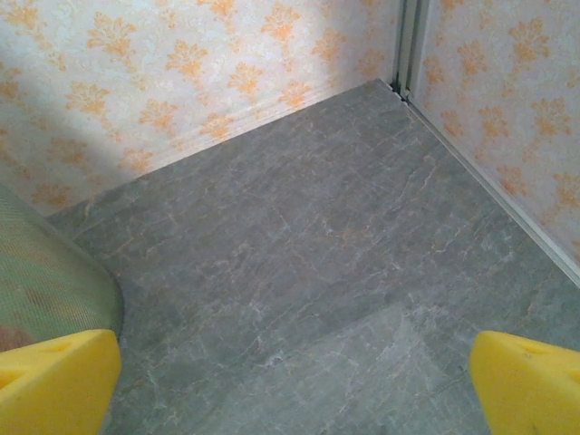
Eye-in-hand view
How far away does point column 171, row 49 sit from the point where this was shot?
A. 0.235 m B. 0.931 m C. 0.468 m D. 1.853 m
C
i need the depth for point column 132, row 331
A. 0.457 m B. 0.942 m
A
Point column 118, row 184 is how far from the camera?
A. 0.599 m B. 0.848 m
A
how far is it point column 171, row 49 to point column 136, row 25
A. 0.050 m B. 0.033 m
A
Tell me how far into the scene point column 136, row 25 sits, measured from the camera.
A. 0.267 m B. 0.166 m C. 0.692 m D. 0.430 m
D
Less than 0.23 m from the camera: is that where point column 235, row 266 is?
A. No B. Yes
A
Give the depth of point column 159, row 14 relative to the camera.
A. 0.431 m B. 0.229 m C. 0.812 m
A
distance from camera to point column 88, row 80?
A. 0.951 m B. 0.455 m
B
